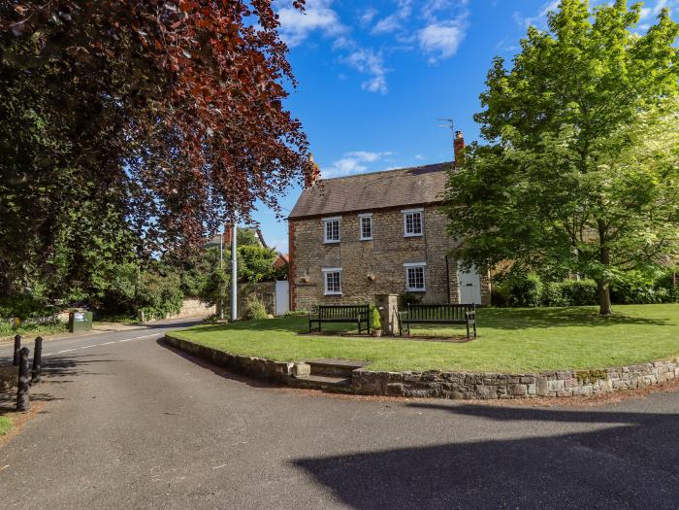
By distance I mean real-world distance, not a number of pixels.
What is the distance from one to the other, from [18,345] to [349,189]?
66.3ft

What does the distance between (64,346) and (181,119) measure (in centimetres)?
1626

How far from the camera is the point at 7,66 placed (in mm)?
5254

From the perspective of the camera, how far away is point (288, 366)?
315 inches

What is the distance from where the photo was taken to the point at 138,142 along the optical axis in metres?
6.73

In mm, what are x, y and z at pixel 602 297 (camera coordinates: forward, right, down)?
(14766, 9681, 1569)

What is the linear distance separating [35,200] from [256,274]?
103ft

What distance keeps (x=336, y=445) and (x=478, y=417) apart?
2146mm

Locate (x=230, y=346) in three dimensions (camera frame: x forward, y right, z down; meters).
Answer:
(11.24, -3.05, 2.55)

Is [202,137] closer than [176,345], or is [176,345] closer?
[202,137]

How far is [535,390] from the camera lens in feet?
21.2

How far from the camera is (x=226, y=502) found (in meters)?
3.64

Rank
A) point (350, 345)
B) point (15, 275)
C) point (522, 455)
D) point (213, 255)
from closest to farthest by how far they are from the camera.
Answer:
point (522, 455) → point (15, 275) → point (350, 345) → point (213, 255)

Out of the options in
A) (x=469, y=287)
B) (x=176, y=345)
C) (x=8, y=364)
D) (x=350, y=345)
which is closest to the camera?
(x=350, y=345)

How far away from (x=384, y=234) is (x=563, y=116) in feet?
39.3

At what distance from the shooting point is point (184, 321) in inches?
1262

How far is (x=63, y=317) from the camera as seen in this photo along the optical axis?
2495cm

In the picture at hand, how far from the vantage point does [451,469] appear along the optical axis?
13.4ft

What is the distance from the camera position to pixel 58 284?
9297 millimetres

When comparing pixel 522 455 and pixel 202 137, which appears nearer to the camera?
pixel 522 455

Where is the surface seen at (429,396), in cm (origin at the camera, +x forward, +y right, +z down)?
(671, 150, 237)

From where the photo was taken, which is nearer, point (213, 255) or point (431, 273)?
point (431, 273)

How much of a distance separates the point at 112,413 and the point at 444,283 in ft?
61.2
